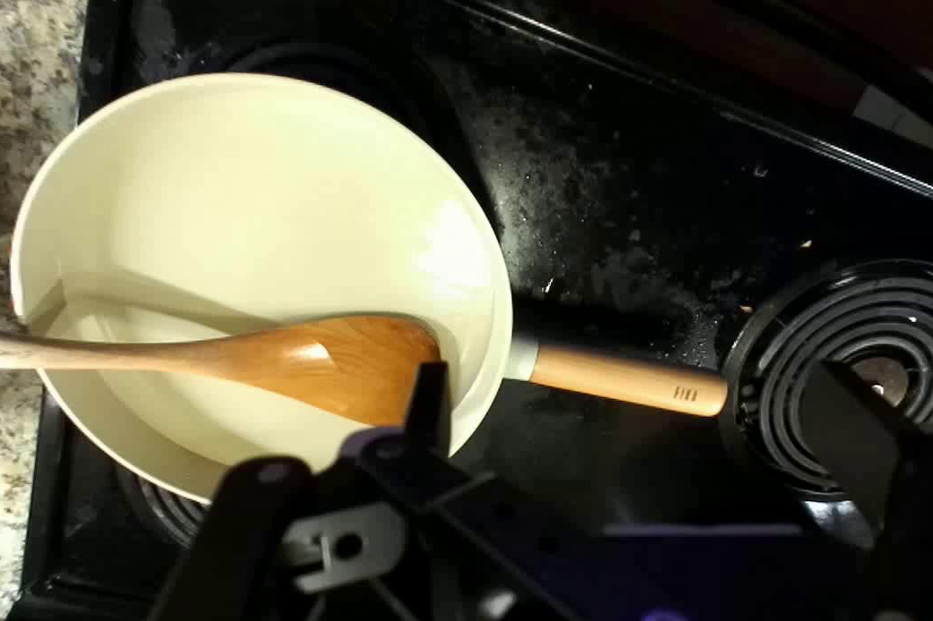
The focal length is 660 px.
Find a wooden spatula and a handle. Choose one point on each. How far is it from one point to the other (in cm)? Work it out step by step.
Wooden spatula: at (339, 363), depth ~ 44.4 cm
Handle: at (686, 390), depth ~ 44.6 cm
Difference across the image ~ 23.6 cm
Depth difference = 44.6 - 44.4 = 0.2 cm
Straight-line distance = sqrt(difference across the image**2 + depth difference**2) = sqrt(23.6**2 + 0.2**2) = 23.6 cm
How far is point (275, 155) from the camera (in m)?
0.396
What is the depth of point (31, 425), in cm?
54.2
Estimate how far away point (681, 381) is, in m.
0.445
